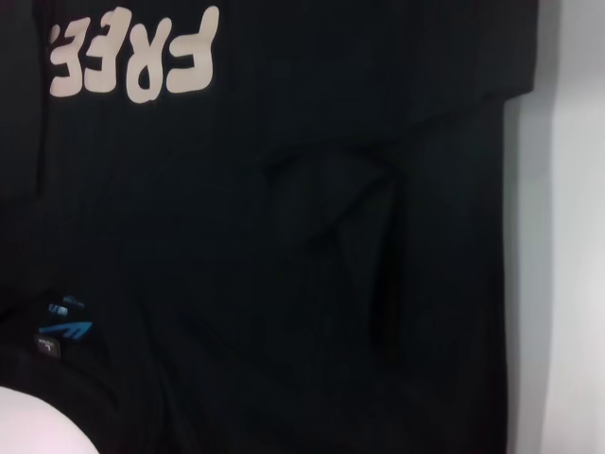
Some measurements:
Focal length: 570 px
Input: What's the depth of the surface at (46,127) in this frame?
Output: Roughly 387mm.
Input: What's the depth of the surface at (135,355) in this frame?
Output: Roughly 306mm.
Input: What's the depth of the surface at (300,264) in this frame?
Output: Roughly 258mm.
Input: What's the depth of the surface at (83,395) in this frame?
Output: Roughly 321mm.
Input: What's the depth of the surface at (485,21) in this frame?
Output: Roughly 225mm.
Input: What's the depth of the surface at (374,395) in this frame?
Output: Roughly 230mm.
